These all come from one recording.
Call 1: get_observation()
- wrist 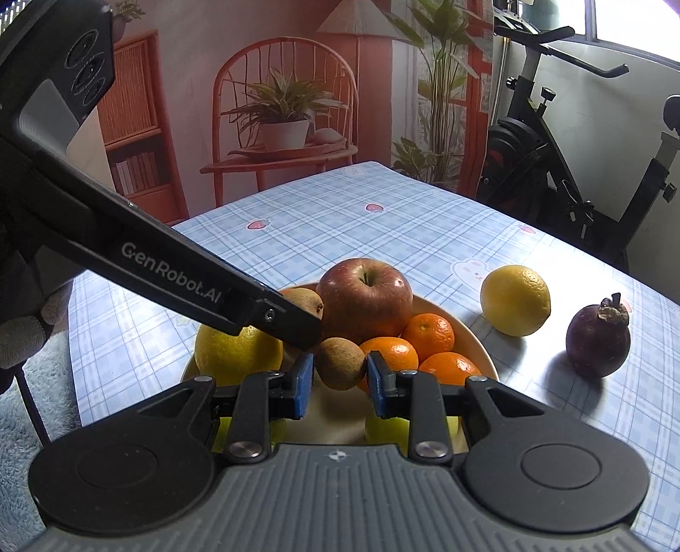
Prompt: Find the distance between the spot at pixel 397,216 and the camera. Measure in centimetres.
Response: 40.8 cm

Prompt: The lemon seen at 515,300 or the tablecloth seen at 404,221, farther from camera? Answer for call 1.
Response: the tablecloth

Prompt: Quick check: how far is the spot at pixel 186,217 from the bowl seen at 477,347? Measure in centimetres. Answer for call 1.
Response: 87.1 cm

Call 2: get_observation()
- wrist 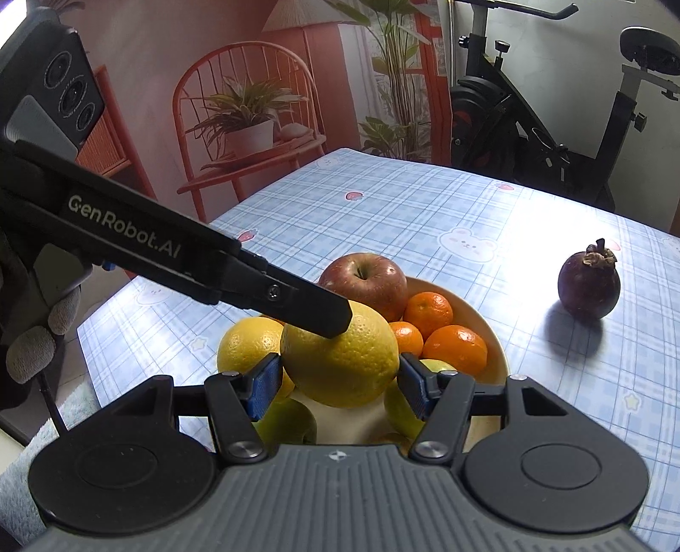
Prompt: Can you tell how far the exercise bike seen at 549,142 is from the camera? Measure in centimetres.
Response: 64.9 cm

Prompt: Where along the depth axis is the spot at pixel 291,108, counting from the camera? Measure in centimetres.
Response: 79.6 cm

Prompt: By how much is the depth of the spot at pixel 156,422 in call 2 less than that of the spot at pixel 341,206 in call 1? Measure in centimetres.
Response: 37.5 cm

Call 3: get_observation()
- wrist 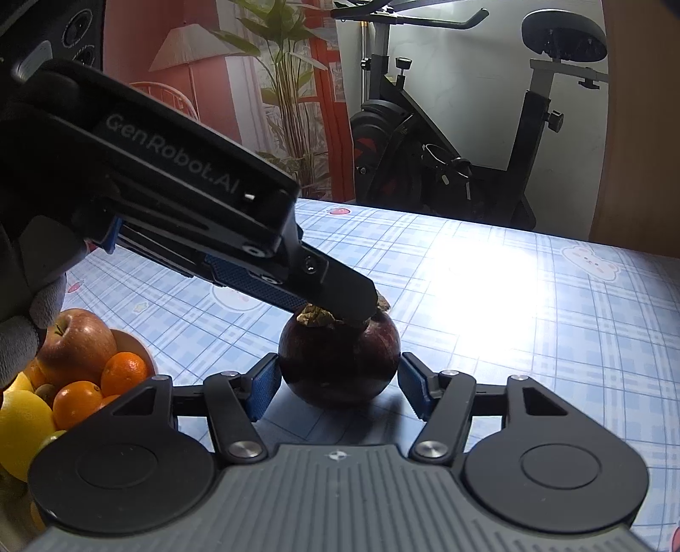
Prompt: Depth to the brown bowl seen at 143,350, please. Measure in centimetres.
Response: 17.1 cm

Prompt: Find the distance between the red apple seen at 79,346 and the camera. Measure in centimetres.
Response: 14.5 cm

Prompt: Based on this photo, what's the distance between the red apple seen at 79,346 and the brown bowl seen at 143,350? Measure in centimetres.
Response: 4.5 cm

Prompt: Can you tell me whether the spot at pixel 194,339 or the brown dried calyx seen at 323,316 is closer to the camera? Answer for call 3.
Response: the brown dried calyx seen at 323,316

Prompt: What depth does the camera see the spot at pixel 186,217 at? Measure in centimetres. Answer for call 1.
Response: 84.1 cm

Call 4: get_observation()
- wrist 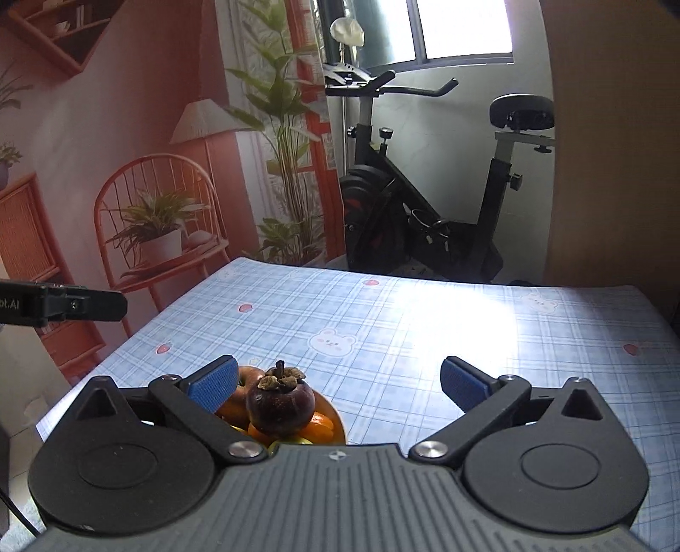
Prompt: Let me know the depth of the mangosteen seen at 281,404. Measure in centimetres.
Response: 22.9 cm

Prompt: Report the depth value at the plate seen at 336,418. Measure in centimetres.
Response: 27.6 cm

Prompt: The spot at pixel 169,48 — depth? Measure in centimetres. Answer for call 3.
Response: 59.0 cm

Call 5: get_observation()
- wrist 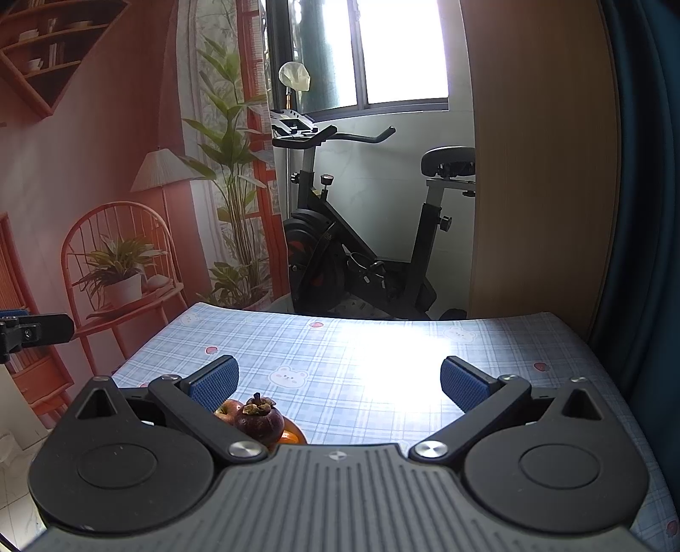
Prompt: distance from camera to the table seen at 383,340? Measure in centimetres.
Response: 57.8 cm

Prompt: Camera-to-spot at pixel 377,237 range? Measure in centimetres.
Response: 151.3 cm

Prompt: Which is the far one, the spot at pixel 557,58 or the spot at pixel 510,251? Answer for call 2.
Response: the spot at pixel 557,58

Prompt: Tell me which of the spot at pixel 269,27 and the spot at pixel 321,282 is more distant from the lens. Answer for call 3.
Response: the spot at pixel 269,27

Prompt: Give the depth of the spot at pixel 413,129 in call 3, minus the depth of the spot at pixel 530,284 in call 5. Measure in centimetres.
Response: 31.2 cm

